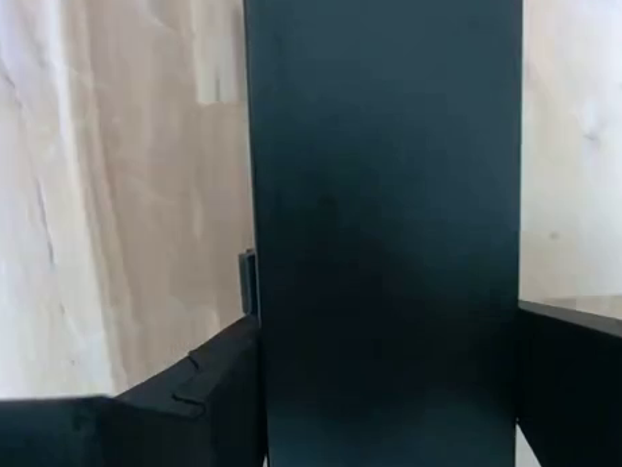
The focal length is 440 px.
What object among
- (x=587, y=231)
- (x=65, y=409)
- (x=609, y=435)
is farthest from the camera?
(x=587, y=231)

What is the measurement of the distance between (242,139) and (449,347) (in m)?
0.089

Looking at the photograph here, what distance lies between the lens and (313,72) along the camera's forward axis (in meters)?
0.078

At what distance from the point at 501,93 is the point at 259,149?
1.78 inches

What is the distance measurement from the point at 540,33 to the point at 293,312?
112 mm

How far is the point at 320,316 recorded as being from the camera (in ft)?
0.272

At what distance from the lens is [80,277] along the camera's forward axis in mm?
148

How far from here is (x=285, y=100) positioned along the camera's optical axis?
79 mm

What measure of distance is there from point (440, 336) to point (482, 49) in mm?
54

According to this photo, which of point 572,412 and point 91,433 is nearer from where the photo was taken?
point 91,433

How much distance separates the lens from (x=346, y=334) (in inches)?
3.28

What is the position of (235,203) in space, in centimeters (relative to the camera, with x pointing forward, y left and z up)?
(14.0, 2.4, 1.0)

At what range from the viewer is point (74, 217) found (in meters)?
0.146

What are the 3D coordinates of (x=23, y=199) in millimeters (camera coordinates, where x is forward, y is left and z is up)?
(146, 92, 11)

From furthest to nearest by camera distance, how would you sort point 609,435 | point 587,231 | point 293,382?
1. point 587,231
2. point 293,382
3. point 609,435

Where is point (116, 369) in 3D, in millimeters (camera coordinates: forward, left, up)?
(150, 65, -46)

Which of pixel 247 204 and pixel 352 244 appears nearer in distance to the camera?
pixel 352 244

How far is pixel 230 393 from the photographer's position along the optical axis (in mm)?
66

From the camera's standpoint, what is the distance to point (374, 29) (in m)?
0.077

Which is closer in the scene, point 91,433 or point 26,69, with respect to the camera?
point 91,433

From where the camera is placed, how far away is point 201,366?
71 millimetres

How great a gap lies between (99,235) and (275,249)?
0.088m
